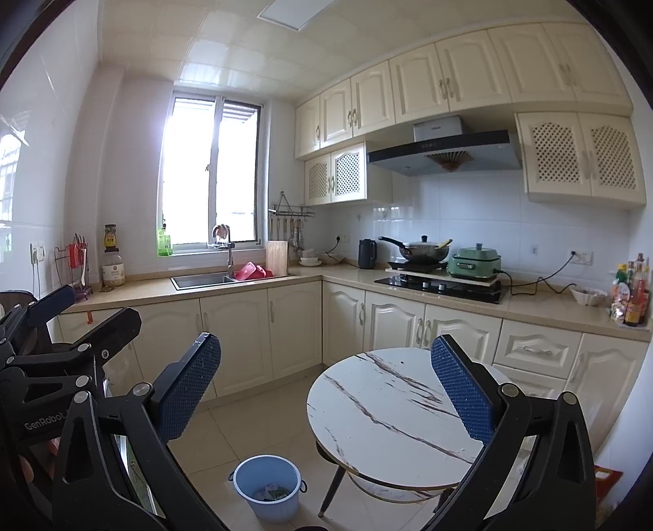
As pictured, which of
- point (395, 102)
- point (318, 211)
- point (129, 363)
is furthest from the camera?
point (318, 211)

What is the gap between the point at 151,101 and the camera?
135.5 cm

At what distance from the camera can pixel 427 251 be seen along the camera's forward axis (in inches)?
53.59

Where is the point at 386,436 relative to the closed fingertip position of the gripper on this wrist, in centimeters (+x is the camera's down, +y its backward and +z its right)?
(31.6, -29.0, 12.7)

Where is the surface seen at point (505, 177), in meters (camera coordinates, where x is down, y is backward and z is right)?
(-0.552, -1.236, 1.163)

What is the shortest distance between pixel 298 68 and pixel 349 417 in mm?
2179

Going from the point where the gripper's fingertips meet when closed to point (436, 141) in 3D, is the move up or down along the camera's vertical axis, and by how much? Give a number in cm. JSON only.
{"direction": "up", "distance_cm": 67.6}

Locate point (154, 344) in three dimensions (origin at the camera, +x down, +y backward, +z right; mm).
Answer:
(441, -1107, -920)

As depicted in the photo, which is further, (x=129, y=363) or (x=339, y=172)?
(x=339, y=172)

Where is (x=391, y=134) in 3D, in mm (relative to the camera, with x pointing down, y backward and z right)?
(-876, -1513, 458)

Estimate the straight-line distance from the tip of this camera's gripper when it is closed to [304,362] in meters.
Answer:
1.842

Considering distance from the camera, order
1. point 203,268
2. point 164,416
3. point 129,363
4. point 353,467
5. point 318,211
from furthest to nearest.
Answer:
1. point 318,211
2. point 203,268
3. point 129,363
4. point 353,467
5. point 164,416

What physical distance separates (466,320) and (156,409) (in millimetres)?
1225

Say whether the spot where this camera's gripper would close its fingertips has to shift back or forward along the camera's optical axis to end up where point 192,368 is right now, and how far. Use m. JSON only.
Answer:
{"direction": "back", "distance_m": 0.044}

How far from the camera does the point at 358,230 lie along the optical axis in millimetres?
2279

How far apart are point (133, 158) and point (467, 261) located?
2271 millimetres

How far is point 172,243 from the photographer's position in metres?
1.746

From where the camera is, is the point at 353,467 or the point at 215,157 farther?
the point at 215,157

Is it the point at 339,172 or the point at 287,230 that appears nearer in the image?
the point at 339,172

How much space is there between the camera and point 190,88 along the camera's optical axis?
1.588m

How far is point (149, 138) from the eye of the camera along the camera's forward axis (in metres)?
1.418

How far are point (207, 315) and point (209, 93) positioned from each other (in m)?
1.900

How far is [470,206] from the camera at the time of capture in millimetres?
1467

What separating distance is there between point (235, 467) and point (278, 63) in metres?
2.615

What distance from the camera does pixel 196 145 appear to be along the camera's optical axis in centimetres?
178.1

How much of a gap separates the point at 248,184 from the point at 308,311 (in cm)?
125.3

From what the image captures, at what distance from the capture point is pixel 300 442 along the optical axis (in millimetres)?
1148
